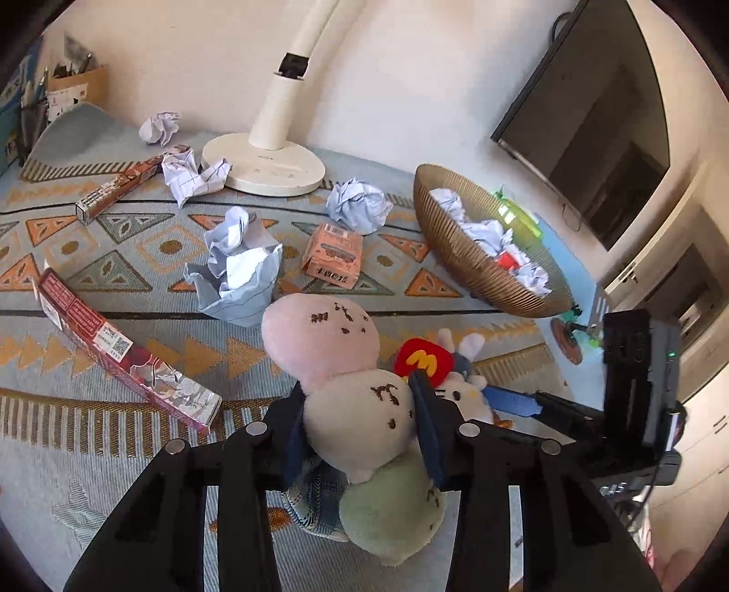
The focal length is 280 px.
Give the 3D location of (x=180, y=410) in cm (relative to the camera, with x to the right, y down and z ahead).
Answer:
(-8.5, 5.0, 10.5)

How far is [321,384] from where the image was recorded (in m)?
0.096

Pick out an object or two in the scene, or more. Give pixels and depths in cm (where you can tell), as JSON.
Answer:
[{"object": "three-ball plush", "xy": [351, 397], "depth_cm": 8.8}, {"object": "patterned rug", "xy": [91, 455]}]

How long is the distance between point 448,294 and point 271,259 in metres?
0.217

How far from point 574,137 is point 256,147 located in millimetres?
567

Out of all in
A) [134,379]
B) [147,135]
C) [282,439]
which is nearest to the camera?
[282,439]

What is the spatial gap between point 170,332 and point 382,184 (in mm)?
368

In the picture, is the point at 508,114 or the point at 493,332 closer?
the point at 493,332

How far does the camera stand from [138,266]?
0.155 metres

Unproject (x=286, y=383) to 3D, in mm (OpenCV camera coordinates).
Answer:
(-45, 48, 160)

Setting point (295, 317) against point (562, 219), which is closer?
point (295, 317)

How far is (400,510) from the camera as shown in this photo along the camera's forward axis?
0.072 m

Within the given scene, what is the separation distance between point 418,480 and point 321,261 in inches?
6.64

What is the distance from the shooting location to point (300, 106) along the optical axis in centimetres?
33.3

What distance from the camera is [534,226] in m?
0.544

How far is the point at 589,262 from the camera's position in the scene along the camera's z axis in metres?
1.099

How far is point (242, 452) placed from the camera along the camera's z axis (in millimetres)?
64

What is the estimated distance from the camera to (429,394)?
0.094 metres
